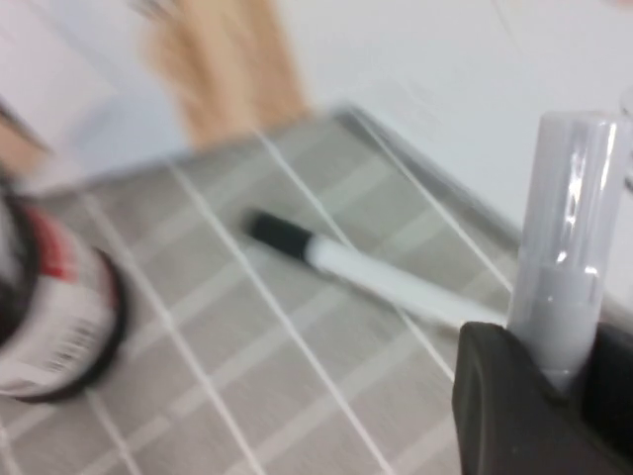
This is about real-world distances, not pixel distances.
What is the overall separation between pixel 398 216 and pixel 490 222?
4.5 centimetres

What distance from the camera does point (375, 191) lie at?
313 mm

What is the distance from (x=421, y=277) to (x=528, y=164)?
80 millimetres

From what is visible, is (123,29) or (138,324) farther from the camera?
(123,29)

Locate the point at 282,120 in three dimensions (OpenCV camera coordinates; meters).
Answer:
(-0.015, -0.066, 0.315)

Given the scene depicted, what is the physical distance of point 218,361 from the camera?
0.968ft

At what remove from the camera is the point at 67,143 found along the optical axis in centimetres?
32.2

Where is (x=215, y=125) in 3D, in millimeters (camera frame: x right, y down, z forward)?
(-50, -64, 318)

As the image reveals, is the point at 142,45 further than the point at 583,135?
Yes

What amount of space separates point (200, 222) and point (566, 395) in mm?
243

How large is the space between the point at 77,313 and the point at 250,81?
0.493 ft

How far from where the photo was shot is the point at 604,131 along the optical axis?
0.306 ft

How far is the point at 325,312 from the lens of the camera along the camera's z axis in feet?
0.973

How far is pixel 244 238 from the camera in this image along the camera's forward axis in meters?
0.315

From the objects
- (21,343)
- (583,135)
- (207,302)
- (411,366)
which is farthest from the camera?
(207,302)

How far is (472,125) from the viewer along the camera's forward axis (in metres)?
0.315

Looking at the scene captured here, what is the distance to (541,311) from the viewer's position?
10.3cm

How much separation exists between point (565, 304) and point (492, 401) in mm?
25

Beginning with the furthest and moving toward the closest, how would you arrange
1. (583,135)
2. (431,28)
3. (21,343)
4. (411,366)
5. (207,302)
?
1. (431,28)
2. (207,302)
3. (411,366)
4. (21,343)
5. (583,135)

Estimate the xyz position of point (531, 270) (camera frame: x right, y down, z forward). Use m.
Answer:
(0.038, 0.004, 0.103)

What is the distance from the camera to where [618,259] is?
11.17 inches

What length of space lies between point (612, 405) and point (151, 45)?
306 millimetres

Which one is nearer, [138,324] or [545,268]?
[545,268]
